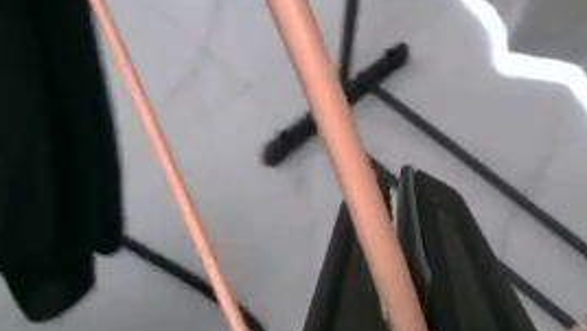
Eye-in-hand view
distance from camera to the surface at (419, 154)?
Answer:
The surface at (419, 154) lies at roughly 4.5 feet from the camera.
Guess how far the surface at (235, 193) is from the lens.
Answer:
Along the camera's viewing axis, the surface at (235, 193) is 4.4 feet out.
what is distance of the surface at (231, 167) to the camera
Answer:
In this image, the depth of the surface at (231, 167) is roughly 4.5 feet.
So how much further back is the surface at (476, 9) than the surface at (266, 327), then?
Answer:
Seen from the camera, the surface at (476, 9) lies further off than the surface at (266, 327) by about 1.3 feet.
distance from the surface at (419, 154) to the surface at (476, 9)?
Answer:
Going straight from the surface at (419, 154) to the surface at (476, 9) covers 1.4 feet.
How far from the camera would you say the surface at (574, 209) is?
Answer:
The distance between the lens and the surface at (574, 209) is 4.3 feet.
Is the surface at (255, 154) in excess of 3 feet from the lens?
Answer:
Yes.
